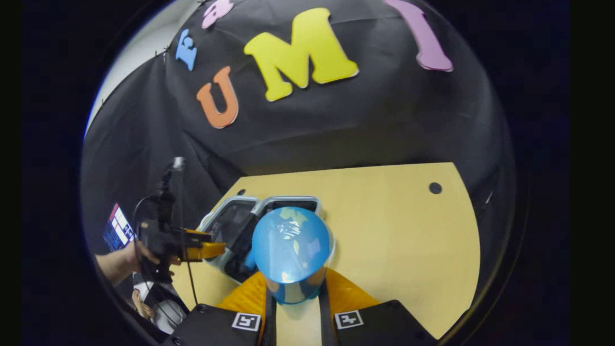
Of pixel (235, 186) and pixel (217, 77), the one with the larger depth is pixel (235, 186).
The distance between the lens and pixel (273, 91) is 26.0 inches.
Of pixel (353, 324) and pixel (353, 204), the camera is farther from pixel (353, 204).
